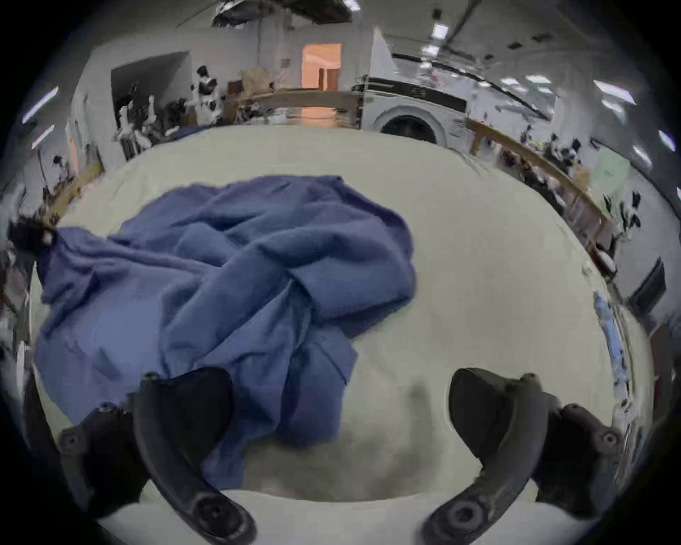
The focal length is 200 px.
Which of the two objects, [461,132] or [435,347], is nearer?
[435,347]

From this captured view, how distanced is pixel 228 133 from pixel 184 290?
0.75 metres

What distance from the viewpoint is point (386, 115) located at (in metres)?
0.90

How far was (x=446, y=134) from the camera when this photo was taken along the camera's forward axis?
2.865 feet

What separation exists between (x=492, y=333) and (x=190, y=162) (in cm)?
59.4

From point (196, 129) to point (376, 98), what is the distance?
0.98m

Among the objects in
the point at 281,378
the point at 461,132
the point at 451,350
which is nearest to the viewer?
the point at 281,378

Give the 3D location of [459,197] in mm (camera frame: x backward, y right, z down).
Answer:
(-298, 208, -131)

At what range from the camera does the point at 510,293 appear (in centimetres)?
16.6

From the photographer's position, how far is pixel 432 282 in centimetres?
16.4

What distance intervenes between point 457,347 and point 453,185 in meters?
0.34

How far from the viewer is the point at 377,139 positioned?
529 millimetres

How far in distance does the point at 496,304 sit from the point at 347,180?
0.25 meters

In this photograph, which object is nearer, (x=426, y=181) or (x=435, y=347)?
(x=435, y=347)

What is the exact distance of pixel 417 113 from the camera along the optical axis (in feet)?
2.75

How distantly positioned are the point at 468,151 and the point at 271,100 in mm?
1362

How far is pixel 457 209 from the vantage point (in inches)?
10.44

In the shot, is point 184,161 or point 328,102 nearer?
point 184,161

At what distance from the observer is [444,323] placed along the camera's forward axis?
0.454 feet

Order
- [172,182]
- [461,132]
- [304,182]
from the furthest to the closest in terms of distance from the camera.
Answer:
[461,132], [172,182], [304,182]

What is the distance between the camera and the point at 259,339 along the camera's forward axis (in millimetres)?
86

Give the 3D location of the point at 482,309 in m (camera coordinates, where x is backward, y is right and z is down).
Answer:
(-0.149, 0.126, 0.033)

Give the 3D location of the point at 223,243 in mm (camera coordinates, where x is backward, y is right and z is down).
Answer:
(-123, -80, -20)
